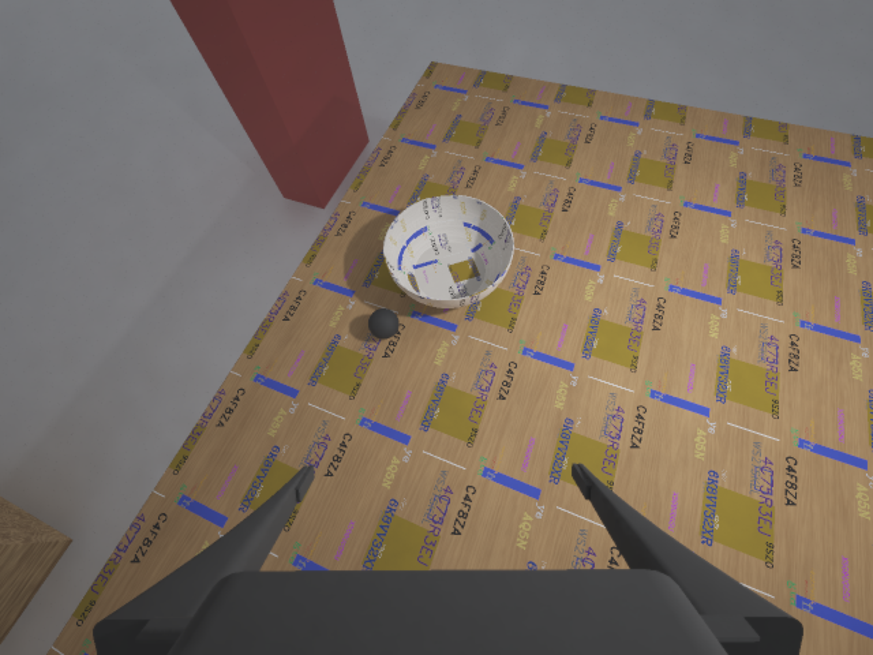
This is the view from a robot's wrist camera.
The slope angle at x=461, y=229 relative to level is 49 degrees.
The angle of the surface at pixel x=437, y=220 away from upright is 30 degrees.
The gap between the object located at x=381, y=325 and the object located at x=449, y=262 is 3.1 centimeters.
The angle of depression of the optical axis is 64 degrees.
